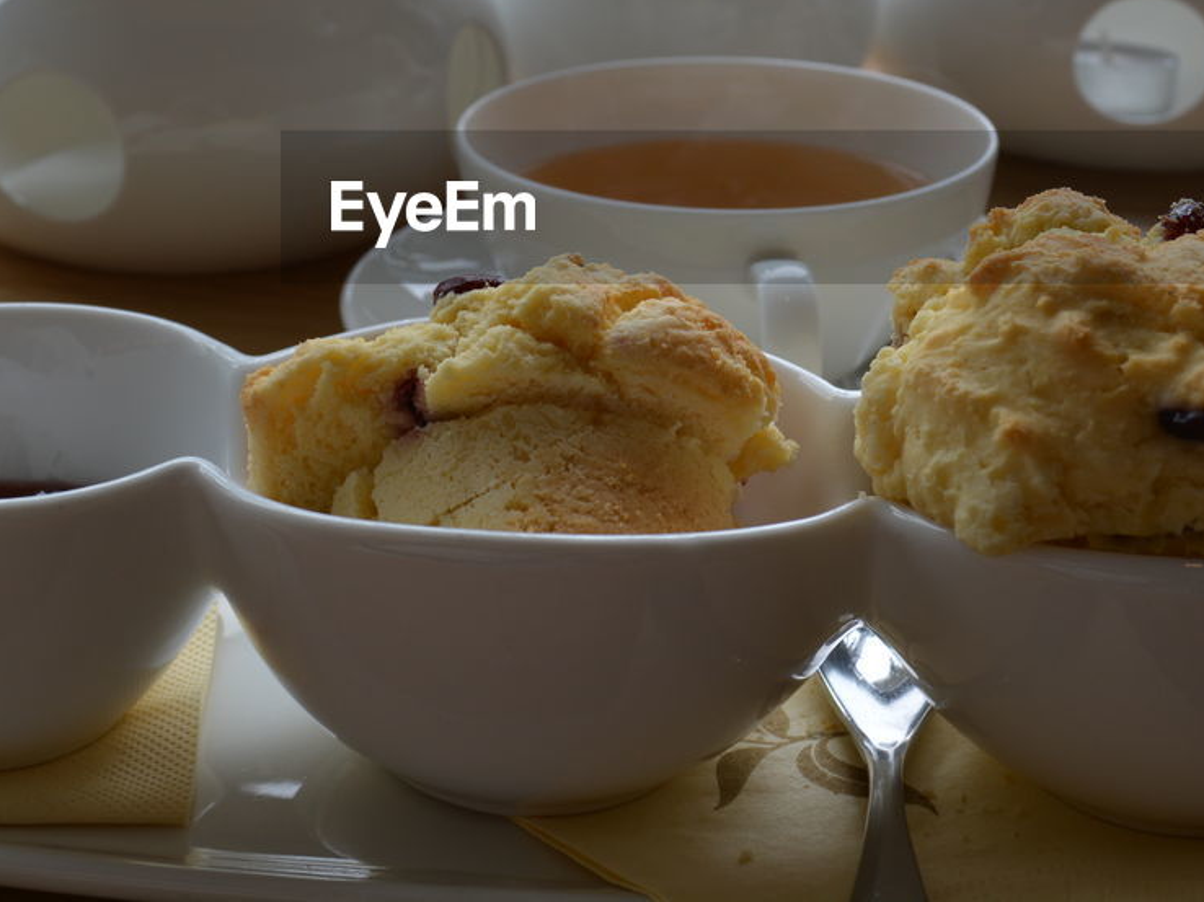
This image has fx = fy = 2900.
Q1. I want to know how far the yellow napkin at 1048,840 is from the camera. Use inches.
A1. 15.6 in

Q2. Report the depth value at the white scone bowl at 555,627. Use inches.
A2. 15.0 in

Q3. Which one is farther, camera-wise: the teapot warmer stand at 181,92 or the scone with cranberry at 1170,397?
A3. the teapot warmer stand

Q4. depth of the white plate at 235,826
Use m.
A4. 0.402 m

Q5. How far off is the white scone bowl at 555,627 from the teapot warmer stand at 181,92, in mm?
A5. 230 mm

